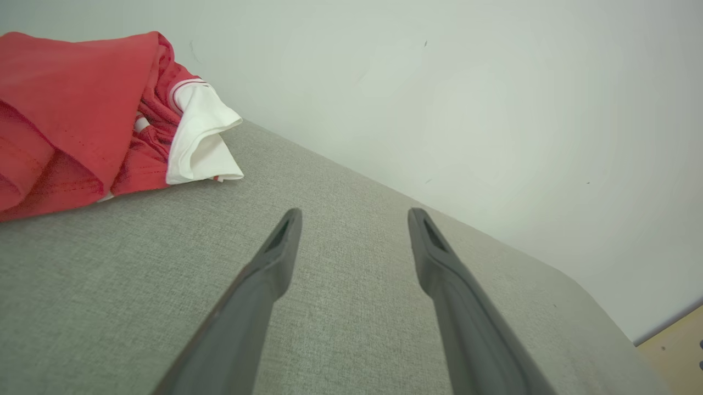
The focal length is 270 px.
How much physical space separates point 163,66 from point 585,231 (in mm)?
1008

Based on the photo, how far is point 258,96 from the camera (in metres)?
0.547

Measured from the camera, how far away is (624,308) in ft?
3.009

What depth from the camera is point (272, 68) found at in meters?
0.523

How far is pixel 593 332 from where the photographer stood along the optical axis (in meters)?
0.379

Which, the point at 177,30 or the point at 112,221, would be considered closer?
the point at 112,221

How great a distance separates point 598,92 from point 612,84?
3.2 centimetres

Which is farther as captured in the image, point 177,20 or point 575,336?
point 177,20

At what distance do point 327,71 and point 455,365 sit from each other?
0.545 metres

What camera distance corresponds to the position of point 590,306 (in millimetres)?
462

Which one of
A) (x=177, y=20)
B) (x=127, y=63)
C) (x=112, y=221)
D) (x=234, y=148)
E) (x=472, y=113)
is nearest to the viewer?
(x=112, y=221)

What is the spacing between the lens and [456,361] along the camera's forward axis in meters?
0.062

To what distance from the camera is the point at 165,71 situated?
0.250m

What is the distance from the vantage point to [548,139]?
1.989ft

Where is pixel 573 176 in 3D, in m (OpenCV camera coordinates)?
(0.560, -0.032, 0.654)

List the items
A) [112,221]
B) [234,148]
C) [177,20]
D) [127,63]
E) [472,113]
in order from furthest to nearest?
[472,113] > [177,20] > [234,148] > [127,63] > [112,221]

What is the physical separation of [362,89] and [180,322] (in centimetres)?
50.0

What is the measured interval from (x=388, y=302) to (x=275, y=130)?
1.508ft

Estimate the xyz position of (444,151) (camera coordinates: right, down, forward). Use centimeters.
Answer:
(21.8, -8.7, 61.5)

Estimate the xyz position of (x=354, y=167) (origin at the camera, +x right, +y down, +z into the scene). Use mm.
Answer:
(12, -53, 629)

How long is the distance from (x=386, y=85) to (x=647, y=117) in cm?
62.3

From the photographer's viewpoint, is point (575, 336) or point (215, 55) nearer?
point (575, 336)

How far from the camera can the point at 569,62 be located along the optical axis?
52.8 cm
